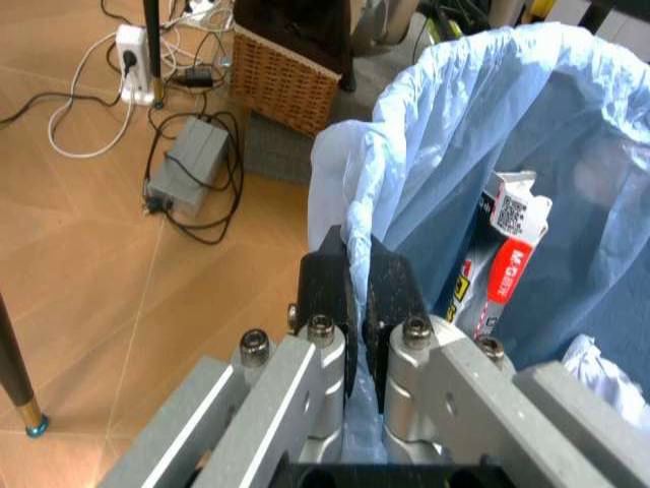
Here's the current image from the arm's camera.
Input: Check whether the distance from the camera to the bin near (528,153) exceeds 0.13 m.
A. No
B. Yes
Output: B. Yes
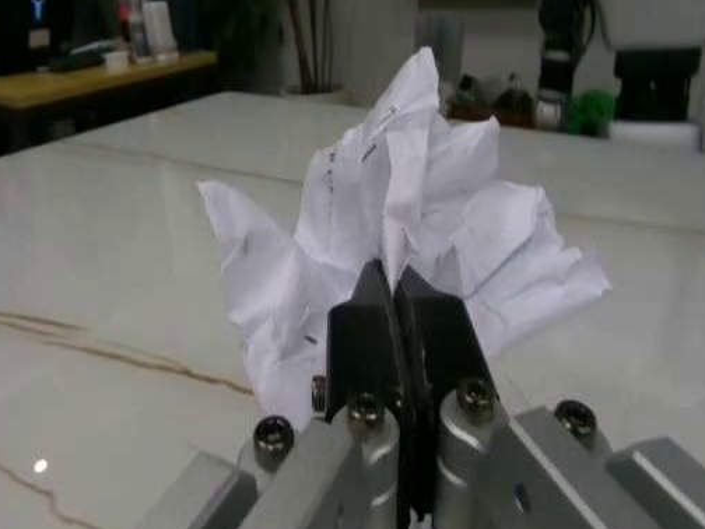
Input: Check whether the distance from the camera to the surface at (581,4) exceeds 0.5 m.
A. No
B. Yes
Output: B. Yes
